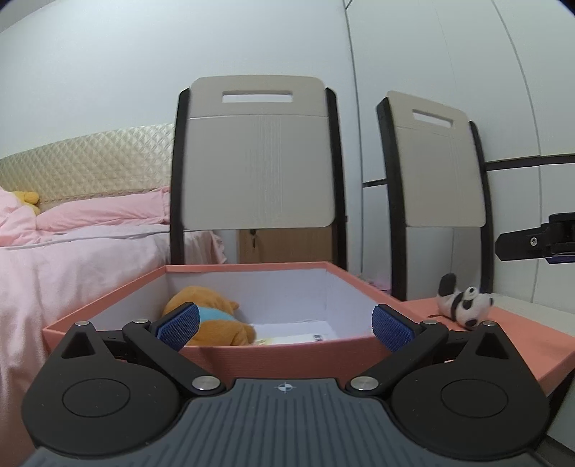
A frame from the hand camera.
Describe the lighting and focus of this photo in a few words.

Bright, even lighting; mostly sharp focus.

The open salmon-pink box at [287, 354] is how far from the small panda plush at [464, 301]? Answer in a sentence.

The estimated distance from the open salmon-pink box at [287, 354] to the small panda plush at [464, 301] is 0.313 m.

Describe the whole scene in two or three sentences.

An open salmon-pink box with a pale interior sits in front of the gripper, with an orange-brown plush toy inside it. A small black-and-white plush rests on a pink surface to the right, and two pale chair backs with black frames stand behind. Pale pink bedding lies on the left, against plain white walls or panels.

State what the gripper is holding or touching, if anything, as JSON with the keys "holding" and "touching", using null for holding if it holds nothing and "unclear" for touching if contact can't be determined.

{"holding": null, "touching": "unclear"}

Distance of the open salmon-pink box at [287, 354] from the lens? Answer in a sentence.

The estimated depth of the open salmon-pink box at [287, 354] from the camera is 0.142 m.

